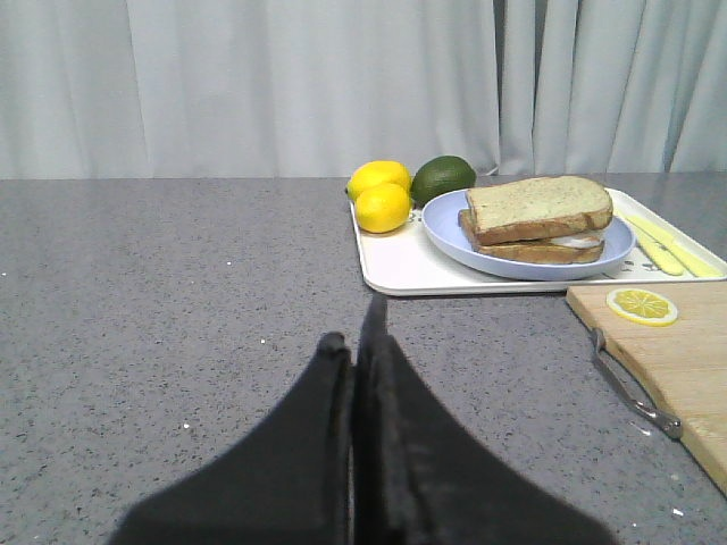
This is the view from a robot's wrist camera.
Any tray in view? -> Yes
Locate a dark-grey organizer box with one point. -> I can't spot any dark-grey organizer box.
Looking at this photo, what's the depth of the green fruit, in centimeters? A rough figure will do. -> Depth: 70 cm.
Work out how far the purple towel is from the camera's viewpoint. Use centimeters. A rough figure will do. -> I can't spot any purple towel.
